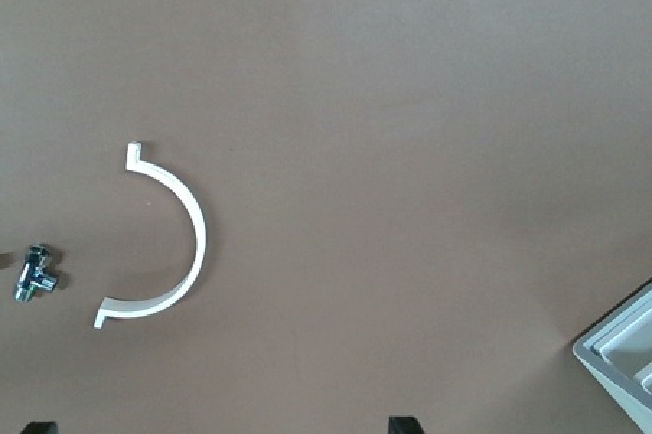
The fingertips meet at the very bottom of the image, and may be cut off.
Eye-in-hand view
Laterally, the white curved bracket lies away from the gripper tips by 0.14 metres to the left.
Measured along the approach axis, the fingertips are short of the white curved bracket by 0.40 metres.
